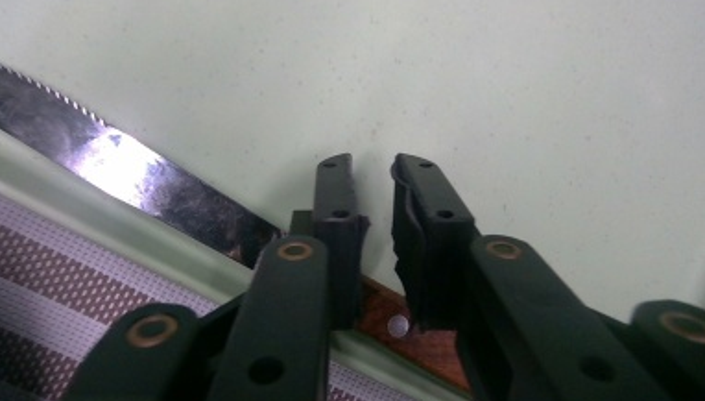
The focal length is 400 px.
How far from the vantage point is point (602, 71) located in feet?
0.435

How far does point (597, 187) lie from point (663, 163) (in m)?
0.027

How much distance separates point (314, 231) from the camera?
0.078 metres

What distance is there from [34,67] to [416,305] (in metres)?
0.110

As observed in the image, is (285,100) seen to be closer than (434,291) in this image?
No

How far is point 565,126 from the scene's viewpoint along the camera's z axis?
0.423 feet

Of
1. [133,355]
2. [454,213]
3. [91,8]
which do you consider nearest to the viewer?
[133,355]

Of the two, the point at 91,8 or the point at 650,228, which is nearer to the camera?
the point at 91,8

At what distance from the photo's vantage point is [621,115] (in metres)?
0.133

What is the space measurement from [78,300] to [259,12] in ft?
0.300

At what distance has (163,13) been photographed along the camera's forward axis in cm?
10.6

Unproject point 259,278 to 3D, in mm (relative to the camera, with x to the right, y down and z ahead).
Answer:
(-15, 13, 66)

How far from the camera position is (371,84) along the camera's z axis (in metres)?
0.117

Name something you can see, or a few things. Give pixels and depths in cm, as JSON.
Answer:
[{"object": "knife", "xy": [141, 182], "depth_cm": 10.3}]

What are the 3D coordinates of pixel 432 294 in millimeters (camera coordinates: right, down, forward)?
(16, 19, 82)

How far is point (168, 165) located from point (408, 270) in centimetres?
6.7

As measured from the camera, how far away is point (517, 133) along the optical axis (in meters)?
0.125

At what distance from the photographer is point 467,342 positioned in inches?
3.08
